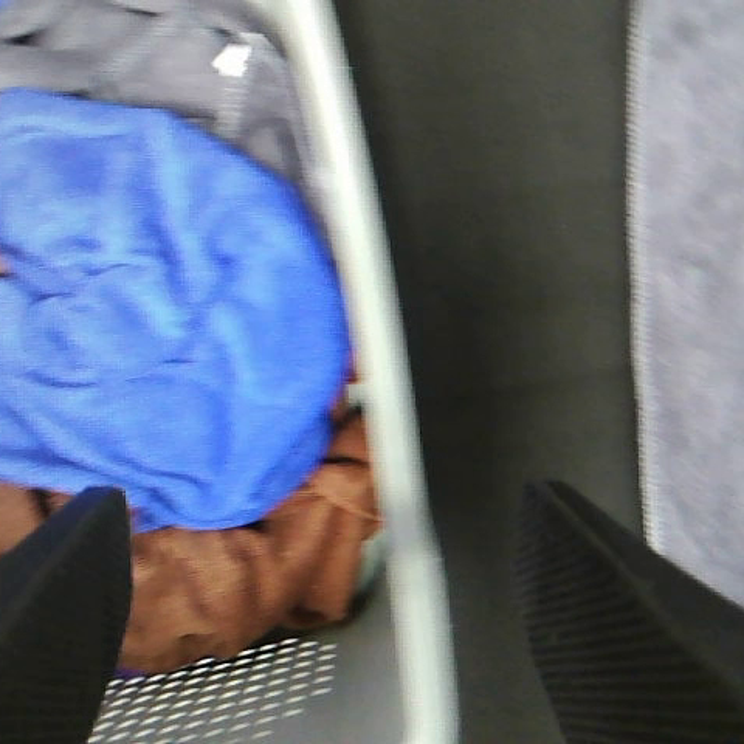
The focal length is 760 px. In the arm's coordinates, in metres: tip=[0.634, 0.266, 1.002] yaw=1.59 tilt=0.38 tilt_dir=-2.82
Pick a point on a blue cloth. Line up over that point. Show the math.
Blue cloth: at (124, 326)
Spot straight below the gripper: (369, 404)
Offset right in the image ≈ -0.103 m
Offset up in the image ≈ 0.035 m
Image right, in the arm's axes = (cos(yaw), sin(yaw)) = (cos(1.59), sin(1.59)) = (-0.019, 1.000)
Image up, in the arm's axes = (-sin(yaw), cos(yaw)) = (-1.000, -0.019)
Move = offset right * image right + offset up * image up = -0.103 * (-0.019, 1.000) + 0.035 * (-1.000, -0.019) = (-0.033, -0.104) m
Goal = tip + move = (0.634, 0.266) + (-0.033, -0.104) = (0.601, 0.162) m
Distance to move = sqrt((-0.033)^2 + (-0.104)^2) = 0.109 m
Lined up to begin with (within 0.02 m)? 0.109 >= 0.02, so no
